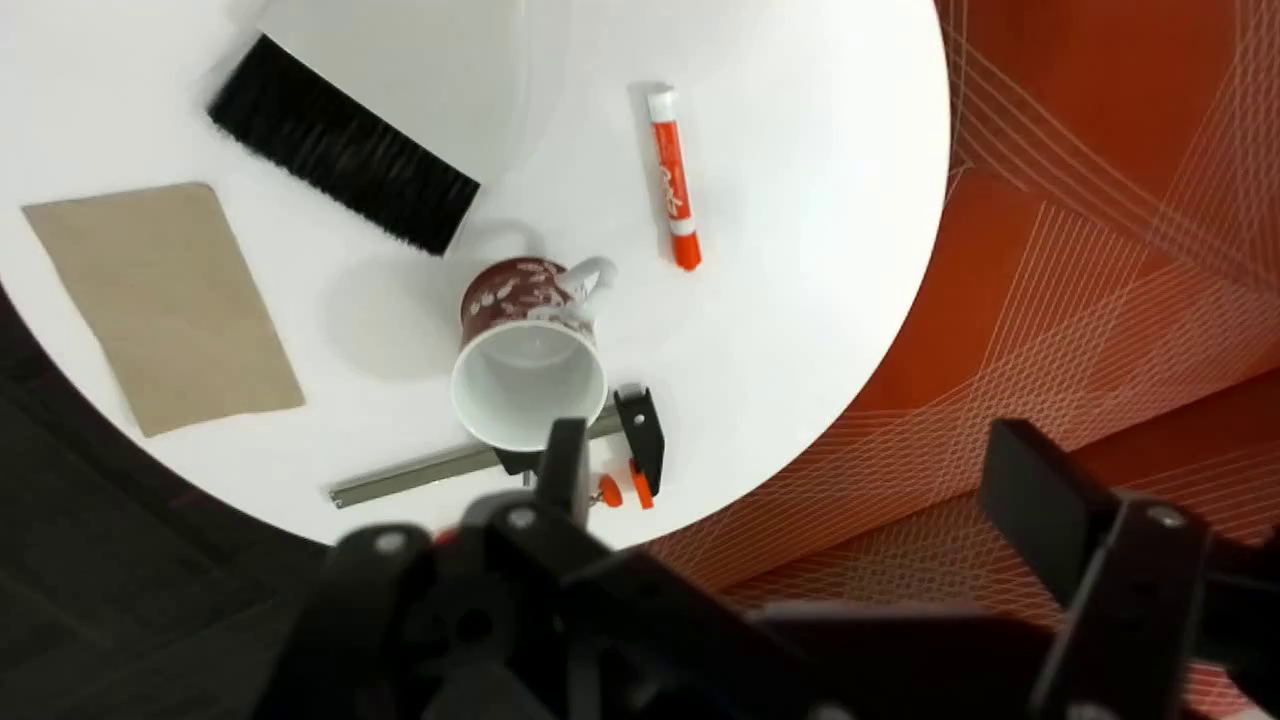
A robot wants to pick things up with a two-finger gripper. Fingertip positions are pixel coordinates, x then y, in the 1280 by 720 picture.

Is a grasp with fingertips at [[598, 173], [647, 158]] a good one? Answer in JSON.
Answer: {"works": false, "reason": "misses"}

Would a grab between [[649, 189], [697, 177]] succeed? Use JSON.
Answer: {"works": true}

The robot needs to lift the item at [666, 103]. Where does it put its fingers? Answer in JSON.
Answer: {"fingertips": [[645, 190], [700, 177]]}

